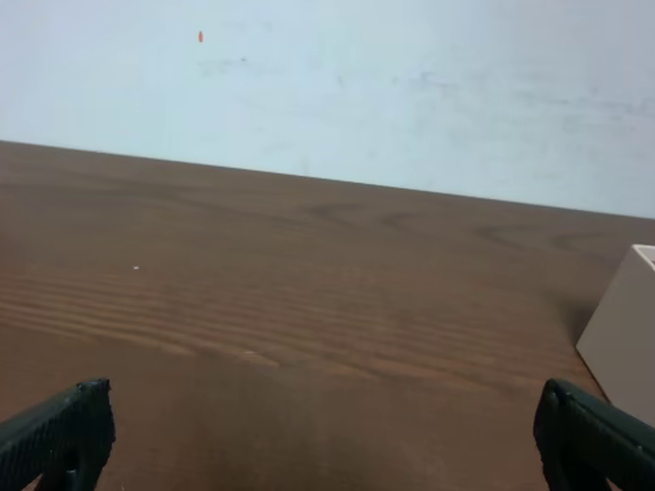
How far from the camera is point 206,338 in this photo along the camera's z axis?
0.334 meters

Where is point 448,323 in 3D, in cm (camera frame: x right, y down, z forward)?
(10.3, 6.7, 38.2)

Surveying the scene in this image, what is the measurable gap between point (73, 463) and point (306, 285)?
32.5 centimetres

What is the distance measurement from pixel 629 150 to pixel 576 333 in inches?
12.26

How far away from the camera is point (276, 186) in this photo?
0.576m

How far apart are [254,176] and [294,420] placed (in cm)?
38.0

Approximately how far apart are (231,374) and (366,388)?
0.313 feet

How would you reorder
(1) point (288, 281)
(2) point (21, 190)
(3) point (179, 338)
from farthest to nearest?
(2) point (21, 190), (1) point (288, 281), (3) point (179, 338)

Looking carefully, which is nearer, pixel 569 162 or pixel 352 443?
pixel 352 443

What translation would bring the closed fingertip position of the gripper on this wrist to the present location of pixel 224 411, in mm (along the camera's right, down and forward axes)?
(-64, 72, 187)

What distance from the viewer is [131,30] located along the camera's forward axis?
519 millimetres

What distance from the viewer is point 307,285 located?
404 millimetres

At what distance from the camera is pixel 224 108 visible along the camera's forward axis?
0.563 m

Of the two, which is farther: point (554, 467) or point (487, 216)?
point (487, 216)

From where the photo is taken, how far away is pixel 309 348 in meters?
0.338

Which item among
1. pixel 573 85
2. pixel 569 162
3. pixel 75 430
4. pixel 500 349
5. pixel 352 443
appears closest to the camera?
pixel 75 430

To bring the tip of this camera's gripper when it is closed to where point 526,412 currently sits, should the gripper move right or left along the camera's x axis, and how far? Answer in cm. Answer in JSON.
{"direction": "right", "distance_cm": 14.1}

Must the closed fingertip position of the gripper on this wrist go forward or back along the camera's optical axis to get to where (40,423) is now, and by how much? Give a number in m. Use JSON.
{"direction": "back", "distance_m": 0.024}

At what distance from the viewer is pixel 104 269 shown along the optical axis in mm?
390

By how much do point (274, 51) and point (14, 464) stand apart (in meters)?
0.526

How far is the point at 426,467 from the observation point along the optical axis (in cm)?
26.6

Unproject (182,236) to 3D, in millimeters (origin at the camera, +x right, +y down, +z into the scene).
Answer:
(-148, -9, 450)

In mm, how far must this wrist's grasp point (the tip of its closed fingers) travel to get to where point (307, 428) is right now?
201

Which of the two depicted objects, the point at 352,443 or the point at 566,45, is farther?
the point at 566,45

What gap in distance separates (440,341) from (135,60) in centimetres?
48.0

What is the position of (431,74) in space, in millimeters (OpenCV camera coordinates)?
(123, -203, 526)

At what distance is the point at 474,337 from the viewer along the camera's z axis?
0.371m
